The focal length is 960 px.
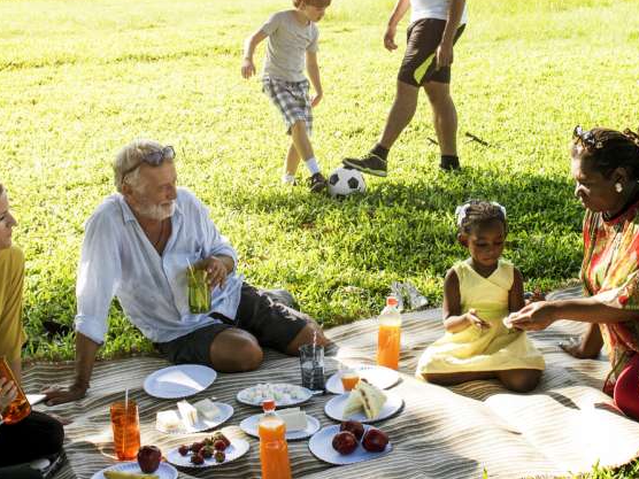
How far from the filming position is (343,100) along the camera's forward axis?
12.5 meters

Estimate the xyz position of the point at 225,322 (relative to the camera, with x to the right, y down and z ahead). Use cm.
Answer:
(-50, 44, 519)

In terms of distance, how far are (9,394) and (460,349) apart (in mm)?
2192

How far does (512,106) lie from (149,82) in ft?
19.2

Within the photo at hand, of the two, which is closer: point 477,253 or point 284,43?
point 477,253

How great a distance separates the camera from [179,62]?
54.3 ft

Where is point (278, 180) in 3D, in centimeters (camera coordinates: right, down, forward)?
(-36, -53, 869)

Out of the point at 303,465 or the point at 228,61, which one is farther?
the point at 228,61

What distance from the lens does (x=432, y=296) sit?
5.92 m

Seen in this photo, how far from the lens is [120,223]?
4.82 metres

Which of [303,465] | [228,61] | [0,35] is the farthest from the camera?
[0,35]

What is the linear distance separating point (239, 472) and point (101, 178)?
5611 mm

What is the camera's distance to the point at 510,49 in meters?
16.3

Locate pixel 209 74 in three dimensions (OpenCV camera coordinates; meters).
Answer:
(-1.69, -2.58, 15.14)

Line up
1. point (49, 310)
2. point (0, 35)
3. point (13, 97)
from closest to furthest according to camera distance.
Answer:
1. point (49, 310)
2. point (13, 97)
3. point (0, 35)

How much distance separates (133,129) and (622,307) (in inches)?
324

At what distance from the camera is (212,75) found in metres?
15.0

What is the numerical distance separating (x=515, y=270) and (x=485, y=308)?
245 millimetres

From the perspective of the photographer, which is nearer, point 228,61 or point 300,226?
point 300,226

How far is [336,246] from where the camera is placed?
6.84m

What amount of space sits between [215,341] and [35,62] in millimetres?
13168

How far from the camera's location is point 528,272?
6093 millimetres

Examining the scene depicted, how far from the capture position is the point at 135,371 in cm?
509
